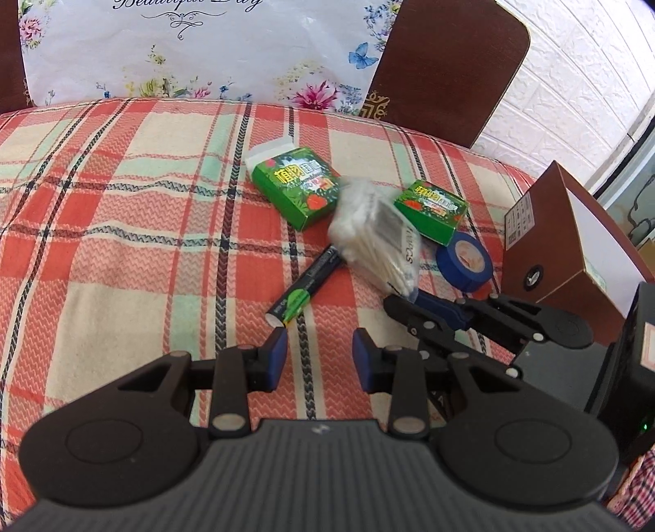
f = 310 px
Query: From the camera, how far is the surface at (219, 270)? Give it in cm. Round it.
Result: Close to 20 cm.
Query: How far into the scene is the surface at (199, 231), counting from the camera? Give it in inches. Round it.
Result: Depth: 8 in.
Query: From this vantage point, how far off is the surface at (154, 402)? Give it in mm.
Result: It's 62 mm away.
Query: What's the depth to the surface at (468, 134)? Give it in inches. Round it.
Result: Its depth is about 17 in.
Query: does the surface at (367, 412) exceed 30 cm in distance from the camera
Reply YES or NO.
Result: NO
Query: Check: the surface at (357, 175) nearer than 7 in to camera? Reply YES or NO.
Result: NO
